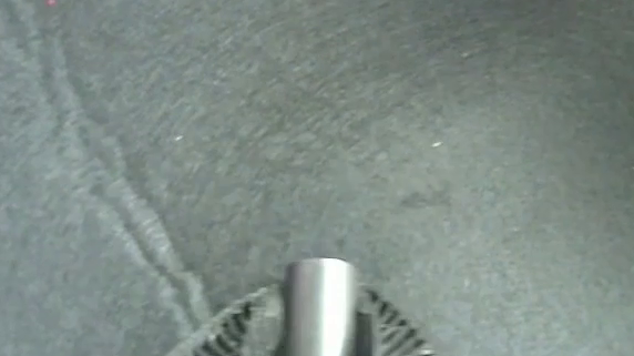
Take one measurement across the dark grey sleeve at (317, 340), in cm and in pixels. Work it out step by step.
Actual span ≈ 1.5 cm
Endpoints: (284, 340), (353, 340)
Apparent span = 353 − 284 = 69 px
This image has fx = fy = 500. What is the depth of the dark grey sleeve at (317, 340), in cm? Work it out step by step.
Distance from the camera = focal length × actual span ÷ apparent span = 500 × 1.5 ÷ 69 = 10.9 cm
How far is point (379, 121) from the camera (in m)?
0.138
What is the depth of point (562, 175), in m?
0.137
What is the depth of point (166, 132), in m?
0.132
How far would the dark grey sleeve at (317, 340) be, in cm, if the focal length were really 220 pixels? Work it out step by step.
Distance from the camera = focal length × actual span ÷ apparent span = 220 × 1.5 ÷ 69 = 4.8 cm
